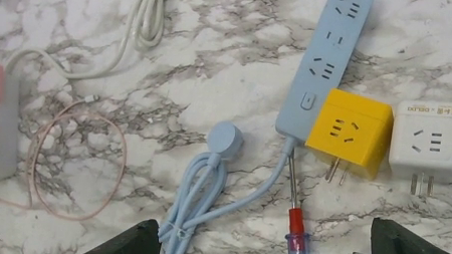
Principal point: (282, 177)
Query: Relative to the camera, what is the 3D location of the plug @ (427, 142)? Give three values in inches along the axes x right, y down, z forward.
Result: (4.6, -1.1, 12.6)
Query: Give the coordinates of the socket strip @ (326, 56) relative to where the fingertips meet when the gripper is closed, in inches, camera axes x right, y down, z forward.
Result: (2.0, -5.6, 9.9)
